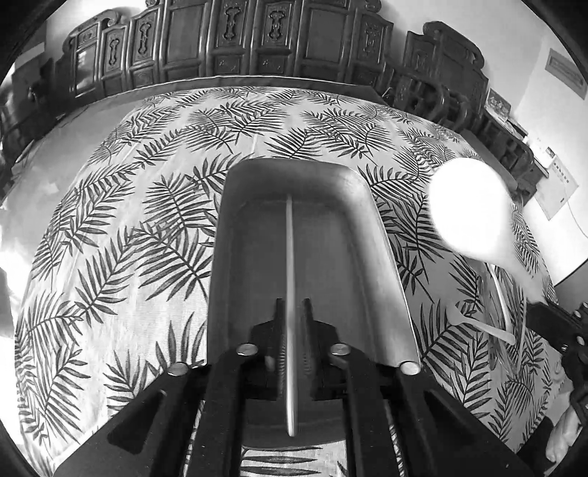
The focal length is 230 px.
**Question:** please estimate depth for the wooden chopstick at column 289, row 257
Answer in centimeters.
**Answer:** 19.3 cm

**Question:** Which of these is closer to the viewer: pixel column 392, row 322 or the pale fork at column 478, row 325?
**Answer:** pixel column 392, row 322

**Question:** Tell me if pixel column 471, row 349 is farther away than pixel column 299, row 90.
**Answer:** no

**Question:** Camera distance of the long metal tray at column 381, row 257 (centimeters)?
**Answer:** 16.0 cm

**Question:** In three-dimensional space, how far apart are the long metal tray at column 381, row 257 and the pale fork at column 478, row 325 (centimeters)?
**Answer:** 15.8 cm

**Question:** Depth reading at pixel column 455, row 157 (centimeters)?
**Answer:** 40.3 cm

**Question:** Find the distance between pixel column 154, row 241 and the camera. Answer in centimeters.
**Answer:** 18.8 cm

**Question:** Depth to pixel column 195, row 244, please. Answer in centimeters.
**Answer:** 19.3 cm

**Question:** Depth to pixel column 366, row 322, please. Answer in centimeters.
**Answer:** 17.5 cm

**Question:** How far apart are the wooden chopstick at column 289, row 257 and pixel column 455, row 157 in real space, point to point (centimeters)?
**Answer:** 49.7 cm

